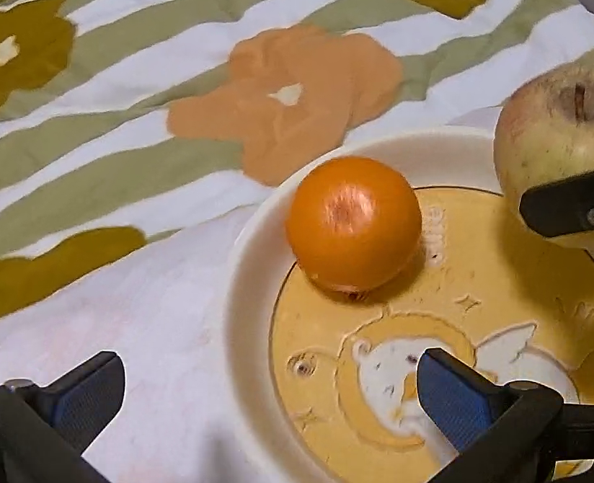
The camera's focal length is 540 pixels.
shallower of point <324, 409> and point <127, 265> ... Point <324, 409>.
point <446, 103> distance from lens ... 580 millimeters.
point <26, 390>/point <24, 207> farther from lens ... Point <24, 207>.
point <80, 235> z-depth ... 534 millimeters.
